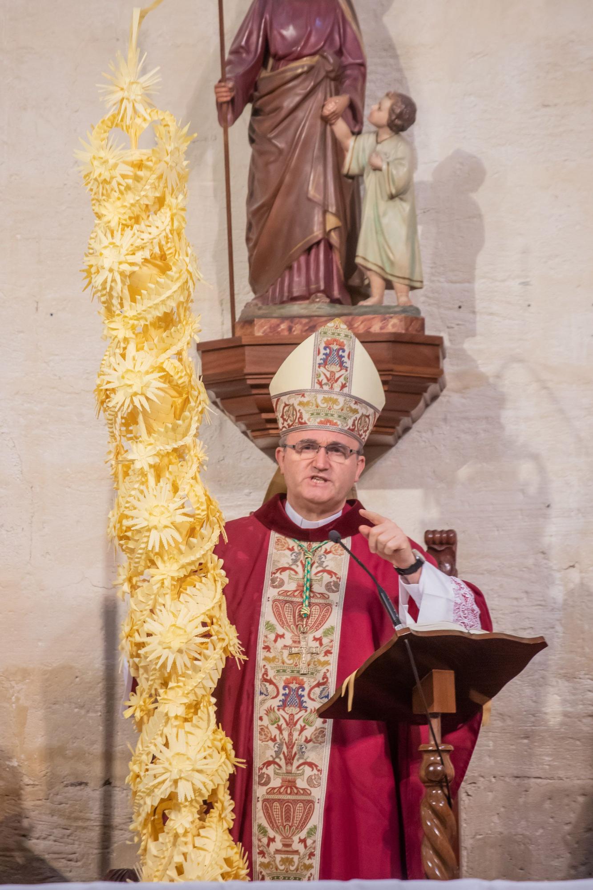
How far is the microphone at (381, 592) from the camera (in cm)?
529.3
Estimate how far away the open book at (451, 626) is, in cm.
498.4
